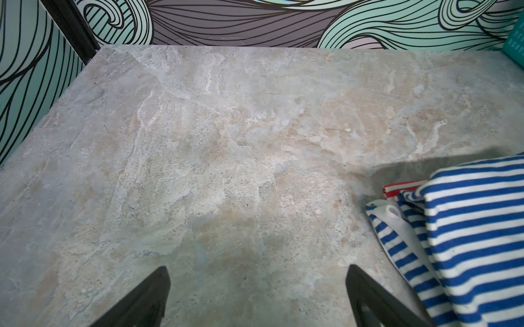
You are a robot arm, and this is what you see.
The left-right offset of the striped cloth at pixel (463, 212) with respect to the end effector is 15.0 centimetres to the right.
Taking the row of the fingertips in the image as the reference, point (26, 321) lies below it.
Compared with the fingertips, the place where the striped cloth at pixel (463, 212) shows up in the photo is higher.
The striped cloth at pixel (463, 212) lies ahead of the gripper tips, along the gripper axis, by 4.2 centimetres.
